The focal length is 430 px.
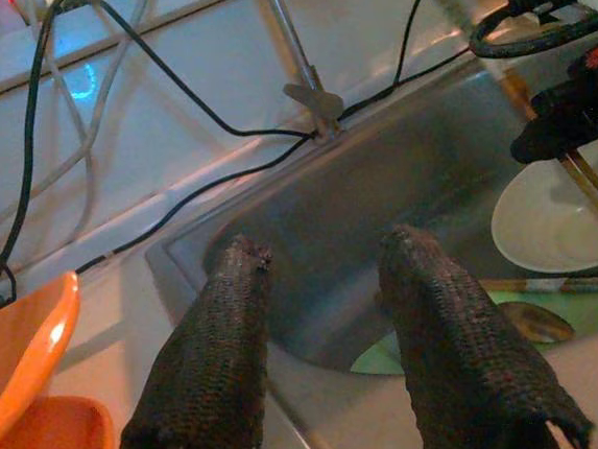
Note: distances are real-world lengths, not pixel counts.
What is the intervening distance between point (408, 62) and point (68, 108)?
462mm

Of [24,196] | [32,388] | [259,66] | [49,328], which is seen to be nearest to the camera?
[32,388]

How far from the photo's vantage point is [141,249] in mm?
460

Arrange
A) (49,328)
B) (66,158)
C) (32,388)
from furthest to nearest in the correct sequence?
(66,158), (49,328), (32,388)

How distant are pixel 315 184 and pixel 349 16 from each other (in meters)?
0.26

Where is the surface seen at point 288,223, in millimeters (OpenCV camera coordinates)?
(-12, 1, 470)

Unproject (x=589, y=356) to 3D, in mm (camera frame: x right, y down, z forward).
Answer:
(85, 39, 124)

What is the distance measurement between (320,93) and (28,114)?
28.9 cm

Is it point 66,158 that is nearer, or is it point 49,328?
point 49,328

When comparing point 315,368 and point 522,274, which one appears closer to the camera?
point 315,368

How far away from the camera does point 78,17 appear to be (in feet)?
1.39

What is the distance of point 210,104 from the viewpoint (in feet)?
1.67

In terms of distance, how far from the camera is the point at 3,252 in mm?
388

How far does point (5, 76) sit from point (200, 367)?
46.3cm

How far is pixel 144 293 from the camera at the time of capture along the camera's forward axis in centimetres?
34.5

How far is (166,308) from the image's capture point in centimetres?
29.9

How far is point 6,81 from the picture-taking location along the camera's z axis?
40.7 centimetres

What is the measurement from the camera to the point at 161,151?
1.645 ft

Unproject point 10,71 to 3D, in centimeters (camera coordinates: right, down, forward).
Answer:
(-27.7, -14.7, 40.4)

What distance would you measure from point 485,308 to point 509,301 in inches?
15.21

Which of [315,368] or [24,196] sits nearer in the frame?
[315,368]

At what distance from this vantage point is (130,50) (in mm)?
470

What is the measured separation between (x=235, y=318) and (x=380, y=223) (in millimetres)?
470
